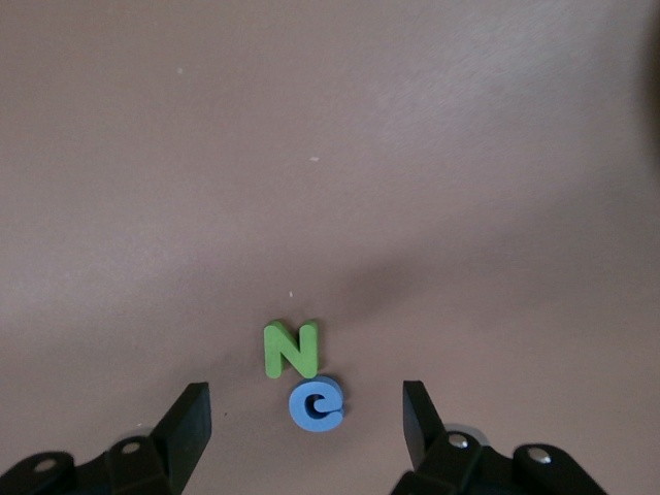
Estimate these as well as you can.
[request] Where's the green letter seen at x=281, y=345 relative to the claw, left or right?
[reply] left
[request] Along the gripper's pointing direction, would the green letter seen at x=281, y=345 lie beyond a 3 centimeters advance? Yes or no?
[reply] yes
